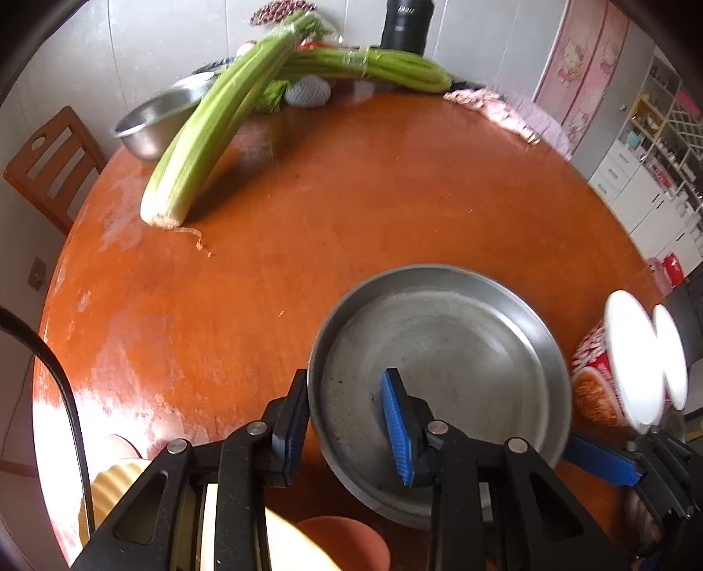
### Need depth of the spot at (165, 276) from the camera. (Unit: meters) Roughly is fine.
0.16m

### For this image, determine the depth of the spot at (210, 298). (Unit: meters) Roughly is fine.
0.16m

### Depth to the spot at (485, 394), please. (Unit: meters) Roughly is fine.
0.13m

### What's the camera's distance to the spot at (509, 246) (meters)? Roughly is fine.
0.20m

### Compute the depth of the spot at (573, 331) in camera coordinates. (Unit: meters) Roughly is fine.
0.17m

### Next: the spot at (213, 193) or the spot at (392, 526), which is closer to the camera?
the spot at (392, 526)

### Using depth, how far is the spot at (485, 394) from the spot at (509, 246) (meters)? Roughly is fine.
0.14m

